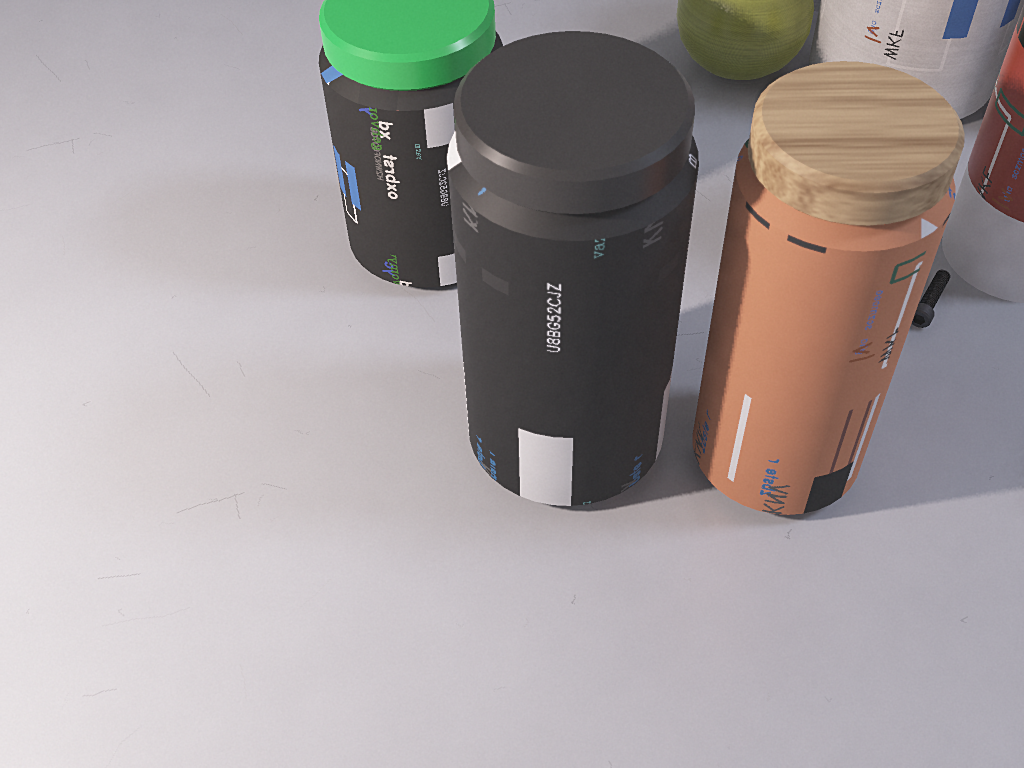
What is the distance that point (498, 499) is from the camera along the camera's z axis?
0.419 metres

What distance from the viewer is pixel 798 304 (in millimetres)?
329

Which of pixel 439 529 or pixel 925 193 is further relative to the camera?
pixel 439 529

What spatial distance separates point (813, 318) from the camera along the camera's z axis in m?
0.331

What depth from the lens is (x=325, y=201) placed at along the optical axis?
52.3 centimetres

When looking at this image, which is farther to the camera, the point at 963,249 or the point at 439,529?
the point at 963,249

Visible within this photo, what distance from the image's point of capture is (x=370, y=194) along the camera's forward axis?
447 mm

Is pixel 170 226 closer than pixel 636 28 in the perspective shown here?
Yes

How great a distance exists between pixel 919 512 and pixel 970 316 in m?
0.102

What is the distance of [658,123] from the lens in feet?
1.024

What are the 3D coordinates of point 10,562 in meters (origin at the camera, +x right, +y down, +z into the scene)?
(-0.173, 0.062, 0.406)

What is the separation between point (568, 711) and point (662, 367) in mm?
112

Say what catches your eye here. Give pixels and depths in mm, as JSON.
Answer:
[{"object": "jar", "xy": [820, 278], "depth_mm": 319}]

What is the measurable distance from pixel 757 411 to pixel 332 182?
9.71 inches

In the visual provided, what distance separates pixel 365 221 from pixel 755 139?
191 millimetres

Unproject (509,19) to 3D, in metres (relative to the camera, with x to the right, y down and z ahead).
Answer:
(-0.001, -0.189, 0.611)

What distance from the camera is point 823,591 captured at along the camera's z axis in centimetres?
39.2

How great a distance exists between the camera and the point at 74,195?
1.734 feet
